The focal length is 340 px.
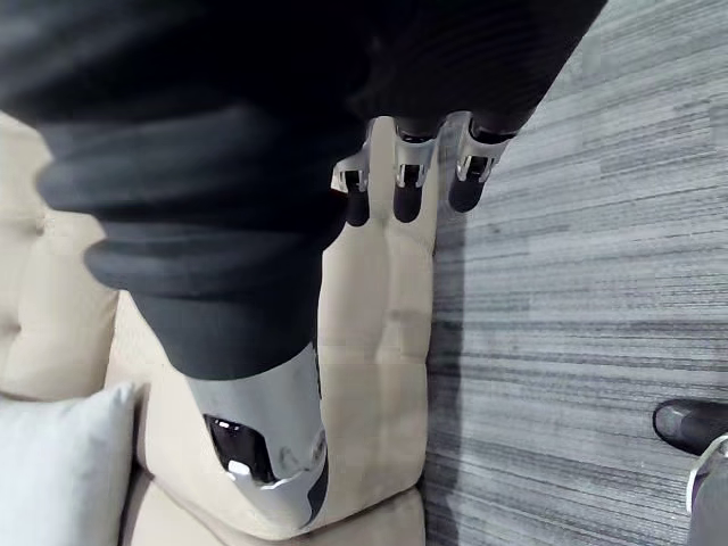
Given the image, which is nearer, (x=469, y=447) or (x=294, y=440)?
(x=294, y=440)

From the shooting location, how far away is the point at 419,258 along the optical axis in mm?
720

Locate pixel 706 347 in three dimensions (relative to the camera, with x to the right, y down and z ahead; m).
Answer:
(0.501, 0.086, 0.481)

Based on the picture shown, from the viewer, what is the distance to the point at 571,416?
1.843ft

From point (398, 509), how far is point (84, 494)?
1.640 feet

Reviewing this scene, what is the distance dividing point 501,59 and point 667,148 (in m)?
0.703

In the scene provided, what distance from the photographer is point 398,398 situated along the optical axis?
633 mm

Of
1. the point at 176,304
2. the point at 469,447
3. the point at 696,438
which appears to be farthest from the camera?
the point at 469,447

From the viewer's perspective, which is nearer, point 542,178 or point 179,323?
point 179,323

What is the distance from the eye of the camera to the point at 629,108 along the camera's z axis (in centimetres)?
58.8

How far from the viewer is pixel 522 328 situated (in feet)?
2.039

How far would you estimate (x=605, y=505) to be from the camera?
1.686 ft

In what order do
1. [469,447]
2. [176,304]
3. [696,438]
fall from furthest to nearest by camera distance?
[469,447]
[696,438]
[176,304]

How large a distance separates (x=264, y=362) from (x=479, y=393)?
0.645 meters

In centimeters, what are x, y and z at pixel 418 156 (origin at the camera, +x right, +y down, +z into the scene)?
(2.8, -5.7, 15.1)

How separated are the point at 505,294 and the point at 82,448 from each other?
748mm

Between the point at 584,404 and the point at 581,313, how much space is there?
0.485 feet

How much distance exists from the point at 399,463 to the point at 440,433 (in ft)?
0.318

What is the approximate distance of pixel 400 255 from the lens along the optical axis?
69.2cm

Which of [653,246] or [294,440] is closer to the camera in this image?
[294,440]

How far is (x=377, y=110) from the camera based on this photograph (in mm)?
65

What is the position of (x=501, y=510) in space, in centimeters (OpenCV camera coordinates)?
(24.9, 38.2, 58.7)

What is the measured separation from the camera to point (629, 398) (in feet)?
1.717
